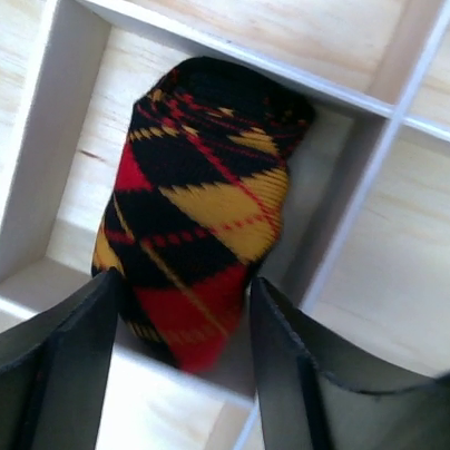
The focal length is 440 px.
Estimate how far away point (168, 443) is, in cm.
21.8
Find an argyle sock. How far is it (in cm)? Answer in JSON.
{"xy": [189, 224], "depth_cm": 13.3}
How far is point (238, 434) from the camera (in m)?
0.16
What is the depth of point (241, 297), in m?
0.14
